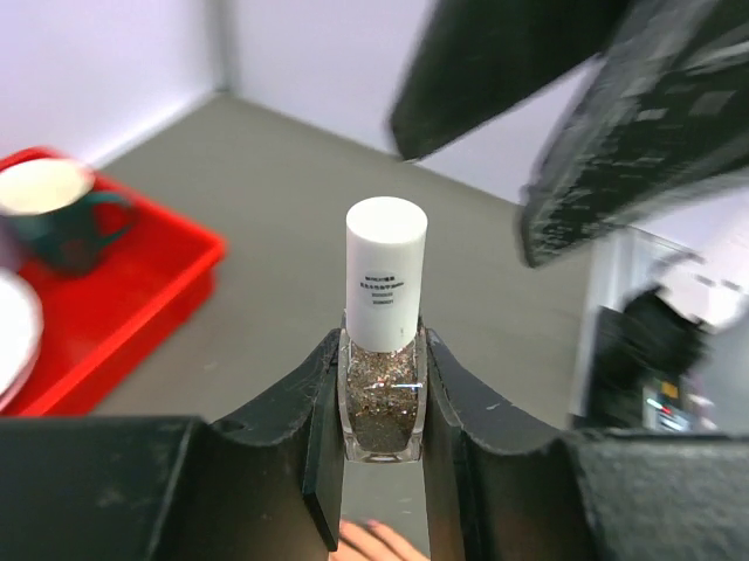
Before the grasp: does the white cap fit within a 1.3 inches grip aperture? Yes
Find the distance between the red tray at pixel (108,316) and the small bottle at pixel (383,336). They're about 19.7 inches apart.
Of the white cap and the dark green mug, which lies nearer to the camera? It looks like the white cap is nearer.
